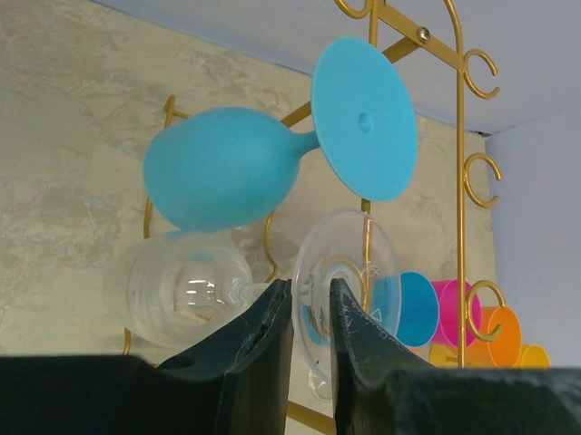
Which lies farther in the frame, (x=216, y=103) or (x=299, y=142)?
(x=216, y=103)

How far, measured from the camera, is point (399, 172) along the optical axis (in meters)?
0.184

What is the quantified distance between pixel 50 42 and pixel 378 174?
42.4 cm

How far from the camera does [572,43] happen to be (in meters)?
0.509

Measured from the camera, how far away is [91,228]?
42.7cm

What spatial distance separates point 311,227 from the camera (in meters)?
0.564

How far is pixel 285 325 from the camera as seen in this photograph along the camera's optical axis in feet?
0.358

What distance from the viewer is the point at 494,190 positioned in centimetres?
83.2

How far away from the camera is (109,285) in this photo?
424mm

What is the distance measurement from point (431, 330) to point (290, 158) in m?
0.307

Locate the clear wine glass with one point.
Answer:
(182,290)

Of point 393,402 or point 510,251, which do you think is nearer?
point 393,402

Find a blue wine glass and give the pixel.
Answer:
[222,168]

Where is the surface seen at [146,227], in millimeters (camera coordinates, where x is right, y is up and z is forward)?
(-158, -11, 451)

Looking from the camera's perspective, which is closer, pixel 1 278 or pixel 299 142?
pixel 299 142

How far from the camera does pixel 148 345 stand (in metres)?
0.434

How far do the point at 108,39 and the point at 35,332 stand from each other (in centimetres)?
32.1

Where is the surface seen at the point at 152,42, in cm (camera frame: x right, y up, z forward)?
(-16.5, 21.2, 49.0)

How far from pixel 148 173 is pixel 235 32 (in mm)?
321
